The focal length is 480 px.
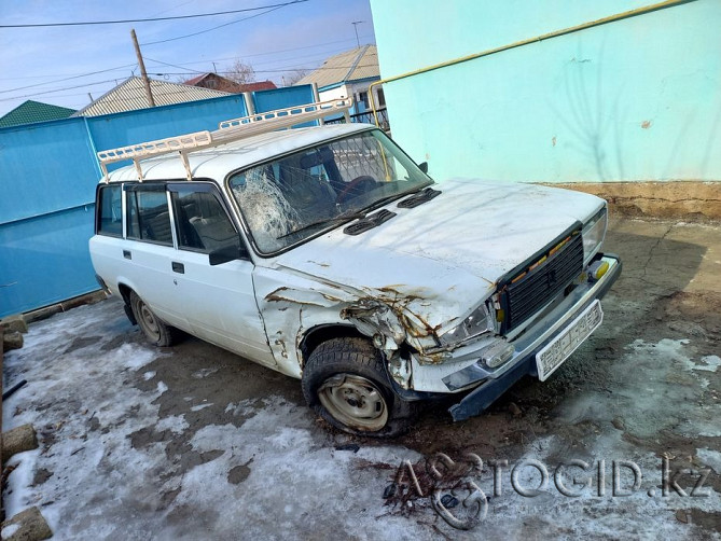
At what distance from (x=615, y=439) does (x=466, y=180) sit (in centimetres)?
222

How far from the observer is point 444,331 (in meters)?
2.25

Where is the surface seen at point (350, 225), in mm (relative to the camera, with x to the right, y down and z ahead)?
(-64, -296, 3193)

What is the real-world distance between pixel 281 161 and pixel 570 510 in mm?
2736

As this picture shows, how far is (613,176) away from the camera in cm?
606

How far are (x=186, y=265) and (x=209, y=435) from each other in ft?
4.09

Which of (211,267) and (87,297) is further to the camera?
(87,297)

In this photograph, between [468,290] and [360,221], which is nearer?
[468,290]

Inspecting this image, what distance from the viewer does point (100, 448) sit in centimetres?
356

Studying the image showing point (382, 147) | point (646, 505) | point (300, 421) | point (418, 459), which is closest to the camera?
point (646, 505)

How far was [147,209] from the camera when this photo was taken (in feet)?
13.7

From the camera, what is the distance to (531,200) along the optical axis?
3307 millimetres

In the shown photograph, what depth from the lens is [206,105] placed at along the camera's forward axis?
8.89 m

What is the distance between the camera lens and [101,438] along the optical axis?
12.1ft

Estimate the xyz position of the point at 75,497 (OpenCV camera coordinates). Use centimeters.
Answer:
(-181, 145, 308)

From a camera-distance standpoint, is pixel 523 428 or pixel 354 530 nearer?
pixel 354 530

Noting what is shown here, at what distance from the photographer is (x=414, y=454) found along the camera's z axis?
2812mm

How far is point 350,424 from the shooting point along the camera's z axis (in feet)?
9.98

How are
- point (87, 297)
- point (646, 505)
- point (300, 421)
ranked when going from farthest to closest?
point (87, 297), point (300, 421), point (646, 505)

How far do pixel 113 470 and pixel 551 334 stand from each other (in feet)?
9.75

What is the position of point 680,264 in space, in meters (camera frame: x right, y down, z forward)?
(2.97, -0.06, 4.48)

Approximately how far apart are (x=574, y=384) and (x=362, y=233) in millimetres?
1676

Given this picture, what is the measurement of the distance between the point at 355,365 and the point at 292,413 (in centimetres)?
104
